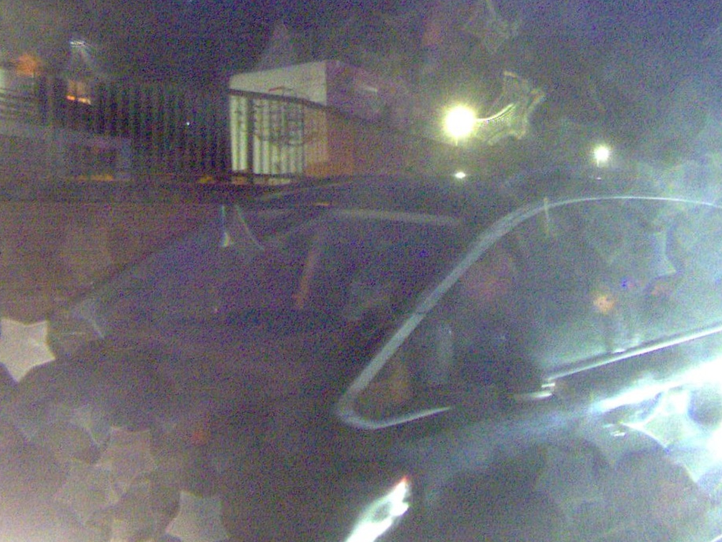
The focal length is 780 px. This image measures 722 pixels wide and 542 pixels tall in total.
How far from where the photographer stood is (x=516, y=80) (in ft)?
222

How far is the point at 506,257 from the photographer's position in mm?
2996

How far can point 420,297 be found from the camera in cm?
351

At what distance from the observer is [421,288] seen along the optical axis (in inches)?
134

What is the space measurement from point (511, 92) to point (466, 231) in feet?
227

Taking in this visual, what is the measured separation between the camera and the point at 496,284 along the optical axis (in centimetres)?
302

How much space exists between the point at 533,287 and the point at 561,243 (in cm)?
21

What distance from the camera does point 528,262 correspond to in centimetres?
300

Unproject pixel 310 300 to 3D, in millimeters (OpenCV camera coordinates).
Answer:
(-255, 139, 3868)

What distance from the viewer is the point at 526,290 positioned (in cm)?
309

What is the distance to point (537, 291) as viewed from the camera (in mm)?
3117

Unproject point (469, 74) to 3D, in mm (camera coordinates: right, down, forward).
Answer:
(9310, -16392, 68602)

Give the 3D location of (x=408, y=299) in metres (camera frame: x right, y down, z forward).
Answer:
(0.20, 0.12, 3.58)

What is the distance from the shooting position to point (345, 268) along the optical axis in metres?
3.87

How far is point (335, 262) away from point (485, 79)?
65393 mm
